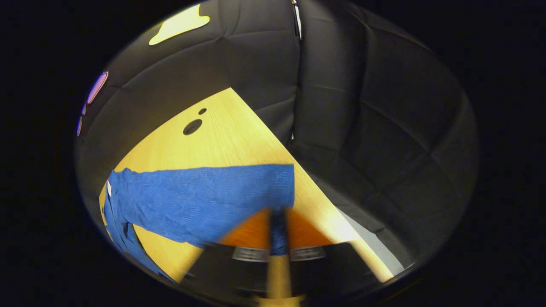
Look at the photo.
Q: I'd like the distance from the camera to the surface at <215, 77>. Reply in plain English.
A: Estimated at 33.3 centimetres.
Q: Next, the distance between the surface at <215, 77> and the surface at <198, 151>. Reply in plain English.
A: They're about 28.7 centimetres apart.
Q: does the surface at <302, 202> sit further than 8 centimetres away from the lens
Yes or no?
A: yes
